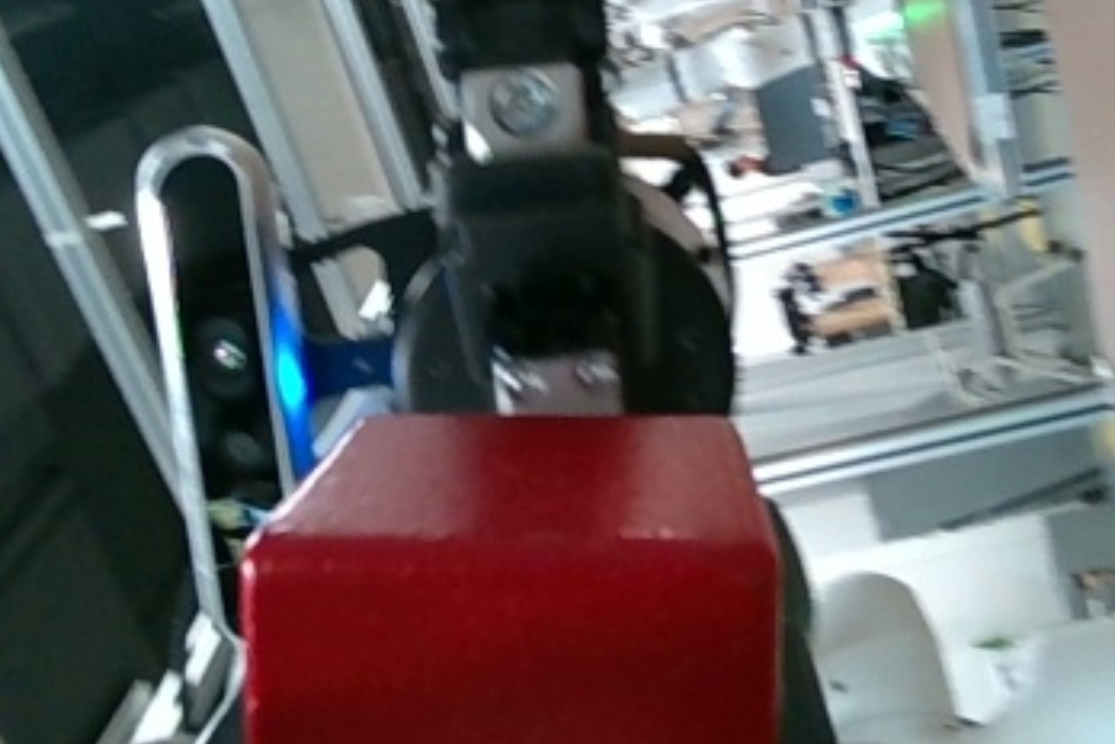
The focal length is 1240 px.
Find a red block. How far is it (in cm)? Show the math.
Location: (511, 617)
Endpoints: (248, 705), (776, 705)
Size in the image = 776 − 248 = 528 px
Physical size ≈ 4.9 cm
Distance = focal length × physical size / size in the image = 1240 × 4.9 / 528 = 11.5 cm
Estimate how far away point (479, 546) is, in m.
0.117
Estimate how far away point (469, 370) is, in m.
0.251
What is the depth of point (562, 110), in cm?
24.5
